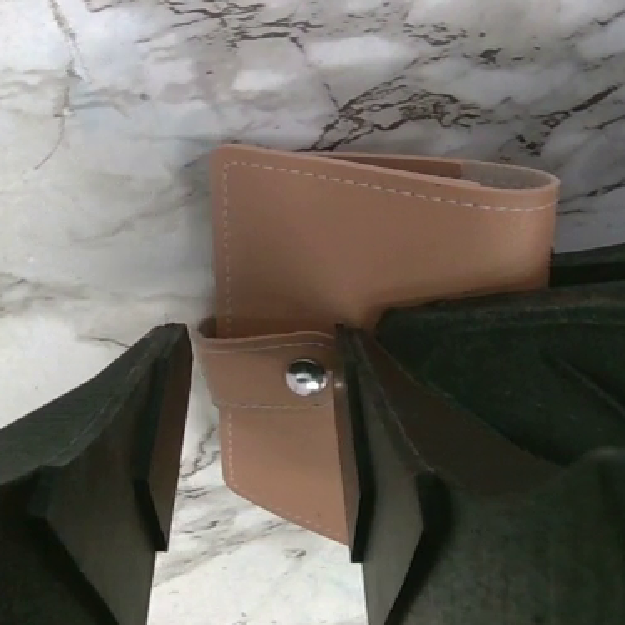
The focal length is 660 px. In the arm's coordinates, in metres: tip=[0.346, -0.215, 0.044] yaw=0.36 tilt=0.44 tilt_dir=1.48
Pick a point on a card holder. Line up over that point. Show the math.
Card holder: at (328, 238)
Spot straight below the gripper: (254, 317)
Error right in the image ≈ 0.015 m
Error up in the image ≈ 0.023 m
Image right, in the arm's axes = (cos(yaw), sin(yaw)) = (cos(0.36), sin(0.36)) = (0.936, 0.352)
Image up, in the arm's axes = (-sin(yaw), cos(yaw)) = (-0.352, 0.936)
Move = error right · image right + error up · image up = 0.015 · (0.936, 0.352) + 0.023 · (-0.352, 0.936) = (0.006, 0.027) m
Goal = tip + move = (0.346, -0.215) + (0.006, 0.027) = (0.352, -0.188) m
Distance to move = √(0.006² + 0.027²) = 0.028 m
Lined up to begin with (within 0.02 m)? 0.028 ≥ 0.02, so no
